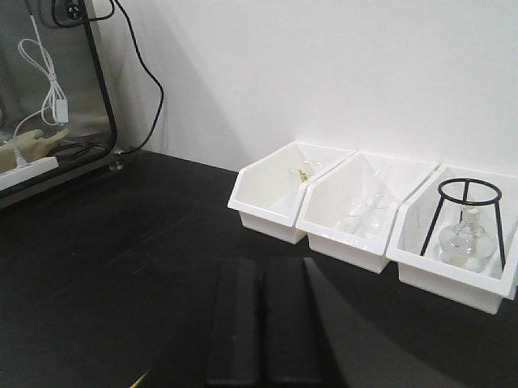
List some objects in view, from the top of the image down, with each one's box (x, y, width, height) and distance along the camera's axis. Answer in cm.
- white cable: [13, 15, 55, 152]; 99.9 cm
- white plastic bin: [228, 141, 127, 103]; 81.2 cm
- white plastic bin: [296, 153, 142, 120]; 75.8 cm
- white power strip: [0, 157, 58, 34]; 98.3 cm
- white plastic bin: [387, 165, 131, 149]; 50.2 cm
- clear glass flask: [439, 206, 58, 66]; 58.5 cm

